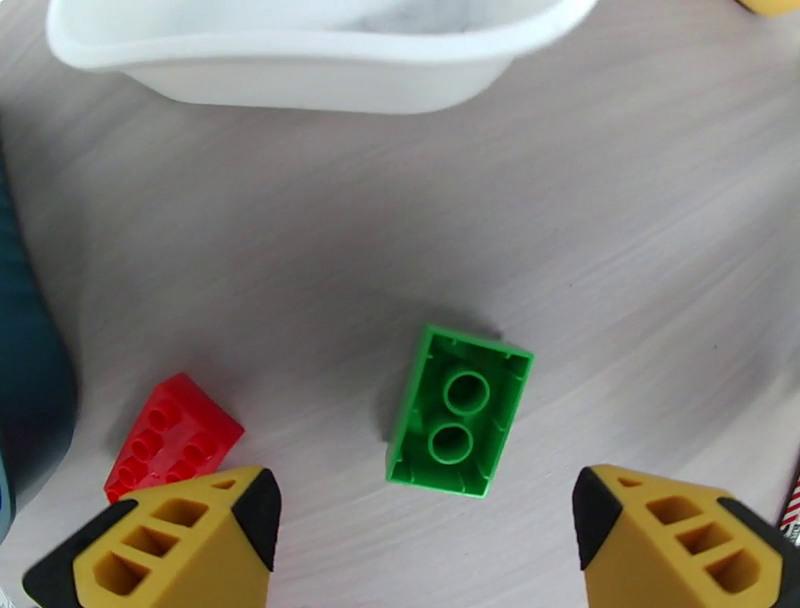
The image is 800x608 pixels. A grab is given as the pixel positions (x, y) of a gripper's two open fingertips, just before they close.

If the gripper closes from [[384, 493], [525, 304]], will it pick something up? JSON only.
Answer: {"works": true}

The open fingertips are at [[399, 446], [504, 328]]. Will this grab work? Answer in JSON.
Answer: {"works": false, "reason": "finger_hits_object"}

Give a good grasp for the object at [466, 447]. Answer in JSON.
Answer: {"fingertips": [[364, 381], [525, 417]]}

